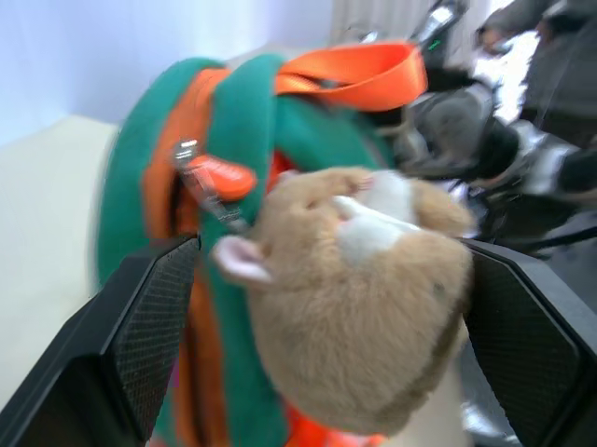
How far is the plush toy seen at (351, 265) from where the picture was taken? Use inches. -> 3.4 in
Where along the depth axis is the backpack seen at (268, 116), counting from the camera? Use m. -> 0.131 m
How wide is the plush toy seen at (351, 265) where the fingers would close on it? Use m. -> 0.072 m
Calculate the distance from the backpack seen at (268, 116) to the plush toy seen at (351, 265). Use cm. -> 6.9 cm
